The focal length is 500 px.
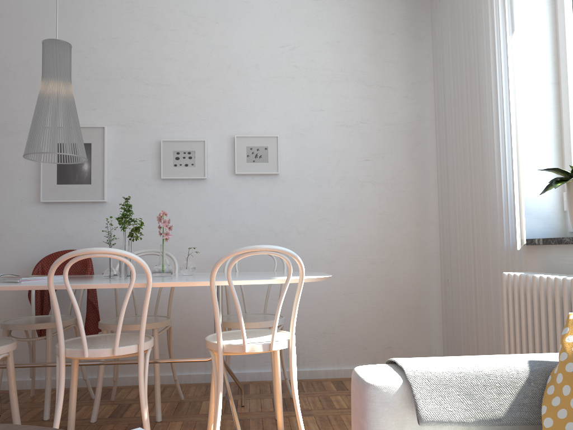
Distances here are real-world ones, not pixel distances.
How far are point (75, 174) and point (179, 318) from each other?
1.22 m

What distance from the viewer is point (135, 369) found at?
11.1 feet

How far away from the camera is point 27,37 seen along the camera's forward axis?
3467 mm

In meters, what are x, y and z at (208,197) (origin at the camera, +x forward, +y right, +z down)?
(3.50, -0.55, -0.19)

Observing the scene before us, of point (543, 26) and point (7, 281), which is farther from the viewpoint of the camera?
point (543, 26)

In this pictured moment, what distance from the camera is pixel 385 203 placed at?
11.8 ft

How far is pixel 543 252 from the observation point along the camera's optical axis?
7.70ft

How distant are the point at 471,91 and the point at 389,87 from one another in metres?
0.86

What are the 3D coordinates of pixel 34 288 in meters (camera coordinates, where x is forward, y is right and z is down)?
(2.03, -1.03, 0.26)

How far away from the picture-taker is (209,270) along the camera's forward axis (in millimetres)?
3470

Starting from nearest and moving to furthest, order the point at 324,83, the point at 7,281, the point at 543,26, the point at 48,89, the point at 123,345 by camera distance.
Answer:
the point at 123,345 < the point at 7,281 < the point at 48,89 < the point at 543,26 < the point at 324,83

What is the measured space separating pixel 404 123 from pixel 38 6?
2.73 meters

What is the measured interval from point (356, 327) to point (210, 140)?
5.55 ft

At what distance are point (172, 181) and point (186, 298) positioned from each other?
0.82 m

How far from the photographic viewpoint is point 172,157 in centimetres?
345

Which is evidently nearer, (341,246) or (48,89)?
(48,89)

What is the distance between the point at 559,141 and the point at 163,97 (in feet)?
8.26

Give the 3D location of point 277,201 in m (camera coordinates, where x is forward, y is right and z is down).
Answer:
(3.53, -0.07, -0.16)

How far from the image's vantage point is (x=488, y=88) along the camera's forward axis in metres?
2.68

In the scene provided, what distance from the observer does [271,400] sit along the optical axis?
2.99m

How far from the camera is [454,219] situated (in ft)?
10.4

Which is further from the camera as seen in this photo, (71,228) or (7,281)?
(71,228)

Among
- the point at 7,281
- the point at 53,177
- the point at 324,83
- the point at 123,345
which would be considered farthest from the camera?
the point at 324,83
